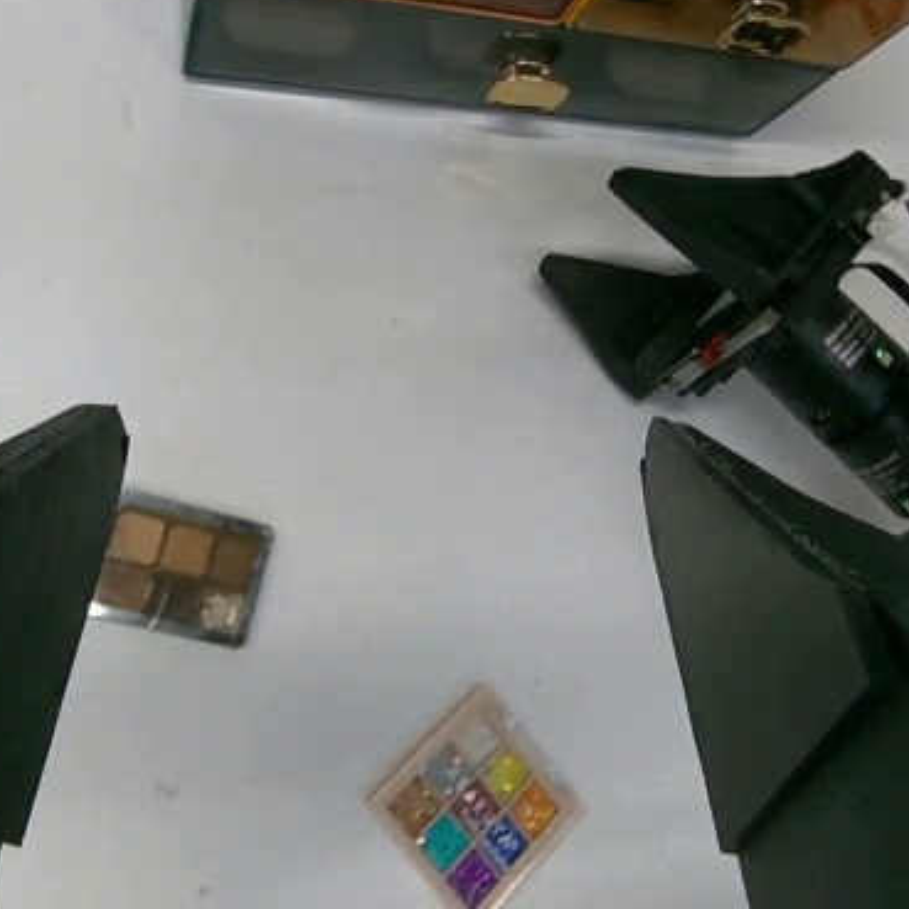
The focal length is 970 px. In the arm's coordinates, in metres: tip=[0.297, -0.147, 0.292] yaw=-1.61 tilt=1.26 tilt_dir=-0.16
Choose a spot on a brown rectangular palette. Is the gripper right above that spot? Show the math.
Brown rectangular palette: at (176, 567)
Where the gripper would land: (170, 587)
Error right in the image ≈ 0.002 m
Error up in the image ≈ 0.008 m
Image right, in the arm's axes = (cos(yaw), sin(yaw)) = (cos(-1.61), sin(-1.61)) = (-0.039, -0.999)
Image up, in the arm's axes = (-sin(yaw), cos(yaw)) = (0.999, -0.039)
Move = error right × image right + error up × image up = 0.002 × (-0.039, -0.999) + 0.008 × (0.999, -0.039) = (0.008, -0.002) m
Target = tip + move = (0.297, -0.147) + (0.008, -0.002) = (0.305, -0.149) m
Length of the move = √(0.008² + (-0.002)²) = 0.008 m
Lined up (within 0.02 m)? 0.008 < 0.02, so yes
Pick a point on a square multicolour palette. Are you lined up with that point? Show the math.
Square multicolour palette: at (479, 806)
Where the gripper would land: (170, 587)
Error right in the image ≈ 0.135 m
Error up in the image ≈ -0.086 m
Image right, in the arm's axes = (cos(yaw), sin(yaw)) = (cos(-1.61), sin(-1.61)) = (-0.039, -0.999)
Image up, in the arm's axes = (-sin(yaw), cos(yaw)) = (0.999, -0.039)
Move = error right × image right + error up × image up = 0.135 × (-0.039, -0.999) + (-0.086) × (0.999, -0.039) = (-0.091, -0.132) m
Target = tip + move = (0.297, -0.147) + (-0.091, -0.132) = (0.206, -0.279) m
Length of the move = √((-0.091)² + (-0.132)²) = 0.160 m
Lined up (within 0.02 m)? 0.160 ≥ 0.02, so no
